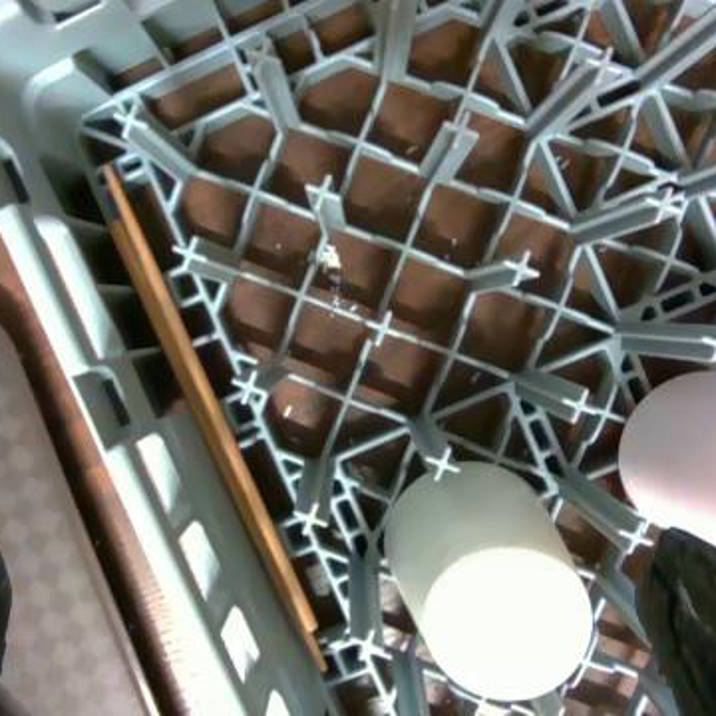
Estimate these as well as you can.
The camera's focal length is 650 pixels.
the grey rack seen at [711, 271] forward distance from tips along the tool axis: 0.218 m
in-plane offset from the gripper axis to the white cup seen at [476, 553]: right by 0.055 m / down by 0.082 m
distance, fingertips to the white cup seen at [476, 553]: 0.142 m
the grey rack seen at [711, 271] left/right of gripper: right
